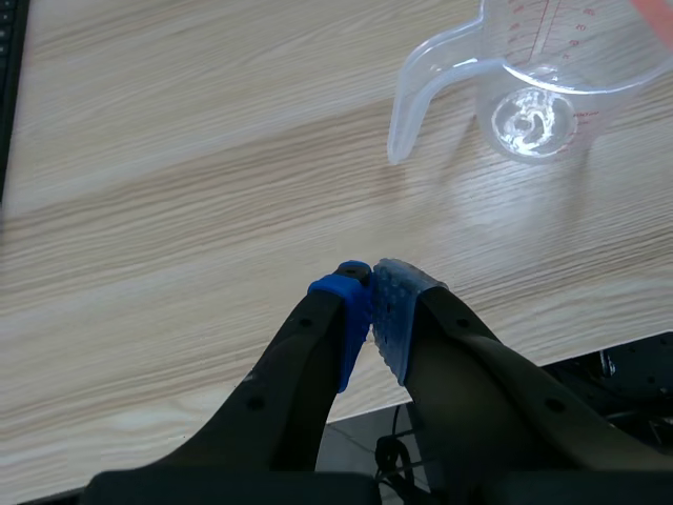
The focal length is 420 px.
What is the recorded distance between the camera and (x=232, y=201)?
0.949ft

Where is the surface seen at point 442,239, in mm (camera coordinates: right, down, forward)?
(63, -13, 255)

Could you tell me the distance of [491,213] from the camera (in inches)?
10.05

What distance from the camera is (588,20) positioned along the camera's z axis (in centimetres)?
29.2

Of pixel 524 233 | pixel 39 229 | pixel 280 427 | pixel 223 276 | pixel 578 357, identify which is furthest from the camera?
pixel 39 229

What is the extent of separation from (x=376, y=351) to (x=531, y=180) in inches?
5.67

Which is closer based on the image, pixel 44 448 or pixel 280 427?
pixel 280 427

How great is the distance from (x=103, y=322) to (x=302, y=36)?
26.4 cm

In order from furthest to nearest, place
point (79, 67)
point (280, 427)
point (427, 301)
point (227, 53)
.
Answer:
point (79, 67) → point (227, 53) → point (427, 301) → point (280, 427)

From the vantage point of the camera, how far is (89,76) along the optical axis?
35.8cm

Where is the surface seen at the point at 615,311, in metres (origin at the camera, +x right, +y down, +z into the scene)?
(0.151, 0.028, 0.224)

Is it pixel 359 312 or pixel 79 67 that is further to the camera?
pixel 79 67

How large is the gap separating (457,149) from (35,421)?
0.32 metres

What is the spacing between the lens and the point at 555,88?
180 millimetres

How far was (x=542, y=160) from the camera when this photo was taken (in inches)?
10.30

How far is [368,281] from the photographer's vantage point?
0.366 ft

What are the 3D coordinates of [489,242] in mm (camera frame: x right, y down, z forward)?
(90, -11, 249)

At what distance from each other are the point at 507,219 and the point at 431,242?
4.8 centimetres

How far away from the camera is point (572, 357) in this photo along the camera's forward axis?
0.22 m

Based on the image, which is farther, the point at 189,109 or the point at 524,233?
the point at 189,109

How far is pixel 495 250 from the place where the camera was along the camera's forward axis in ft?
0.81

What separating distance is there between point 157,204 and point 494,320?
0.793ft

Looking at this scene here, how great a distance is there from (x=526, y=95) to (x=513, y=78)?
1.3cm
